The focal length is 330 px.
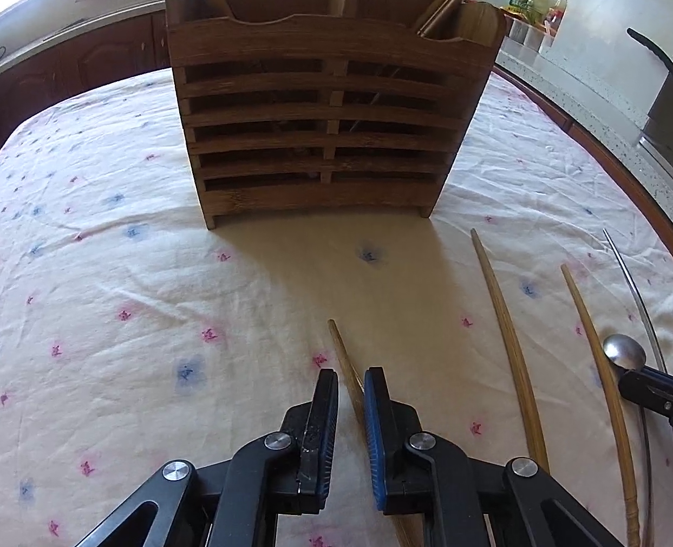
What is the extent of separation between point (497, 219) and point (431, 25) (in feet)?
0.465

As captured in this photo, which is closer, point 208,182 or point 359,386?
point 359,386

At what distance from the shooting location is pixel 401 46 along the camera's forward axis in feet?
0.391

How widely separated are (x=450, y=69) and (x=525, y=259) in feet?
0.438

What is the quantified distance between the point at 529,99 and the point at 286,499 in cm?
61.9

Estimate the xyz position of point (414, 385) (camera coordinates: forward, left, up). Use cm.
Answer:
(14.0, -3.5, -5.0)

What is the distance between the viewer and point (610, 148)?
0.335 meters

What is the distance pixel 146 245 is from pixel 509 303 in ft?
0.695

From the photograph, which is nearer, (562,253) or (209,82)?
(209,82)

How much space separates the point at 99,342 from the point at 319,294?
114 mm

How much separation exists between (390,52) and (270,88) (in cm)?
5.4

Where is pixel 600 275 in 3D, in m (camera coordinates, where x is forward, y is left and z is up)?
(0.205, -0.210, 0.002)

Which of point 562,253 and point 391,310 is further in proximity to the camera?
point 562,253

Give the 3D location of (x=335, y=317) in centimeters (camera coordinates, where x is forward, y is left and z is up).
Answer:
(15.7, 0.0, -2.0)

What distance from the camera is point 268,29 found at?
10.5 centimetres

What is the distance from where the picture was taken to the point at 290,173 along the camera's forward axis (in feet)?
0.567

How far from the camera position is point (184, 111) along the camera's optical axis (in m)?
0.126

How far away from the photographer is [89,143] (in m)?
0.234

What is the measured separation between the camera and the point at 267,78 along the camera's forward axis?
0.404ft

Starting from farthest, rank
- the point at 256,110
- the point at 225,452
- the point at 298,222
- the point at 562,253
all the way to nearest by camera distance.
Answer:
1. the point at 562,253
2. the point at 298,222
3. the point at 256,110
4. the point at 225,452

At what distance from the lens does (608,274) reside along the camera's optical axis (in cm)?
20.8

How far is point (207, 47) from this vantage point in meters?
0.105

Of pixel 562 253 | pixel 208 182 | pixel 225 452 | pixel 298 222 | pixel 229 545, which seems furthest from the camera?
pixel 562 253
